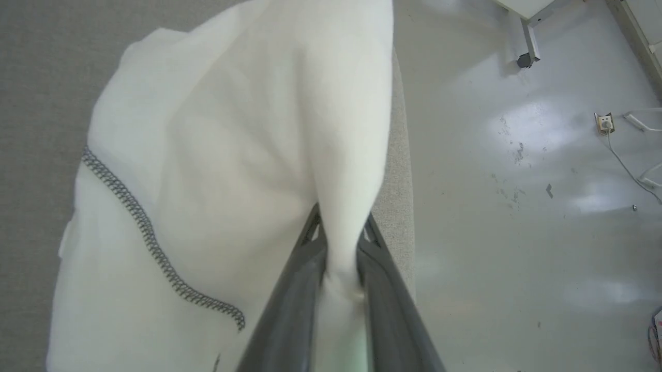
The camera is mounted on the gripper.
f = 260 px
How far is the grey floor seen at (517, 206) from me, looking through this camera? Reply in plain English. About 34.2 inches.
i need the depth for the surface at (584, 48)
Reply in plain English. Roughly 54.9 inches.
Camera-wise, the surface at (526, 294) or the surface at (589, 87), which is closer? Reply in plain English. Closer: the surface at (526, 294)
What distance separates the surface at (530, 257) from the camera? Reply in plain English. I'd estimate 33.4 inches.
What depth does the camera see the surface at (433, 173) at? Reply in plain English. 29.5 inches, roughly.
Find the distance between the surface at (491, 33) and the camera. Reply in plain English. 40.1 inches from the camera.
